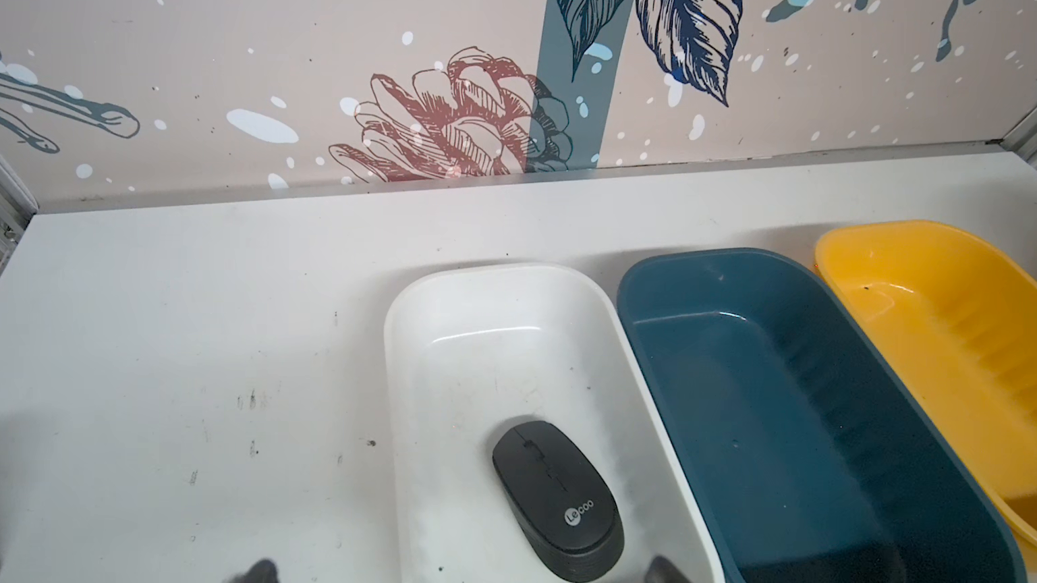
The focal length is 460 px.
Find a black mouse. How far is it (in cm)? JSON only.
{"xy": [558, 493], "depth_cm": 28.2}
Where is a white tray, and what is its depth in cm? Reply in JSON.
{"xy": [504, 341], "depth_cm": 37.6}
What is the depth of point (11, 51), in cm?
38.1
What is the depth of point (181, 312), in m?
0.389
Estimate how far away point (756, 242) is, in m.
0.457
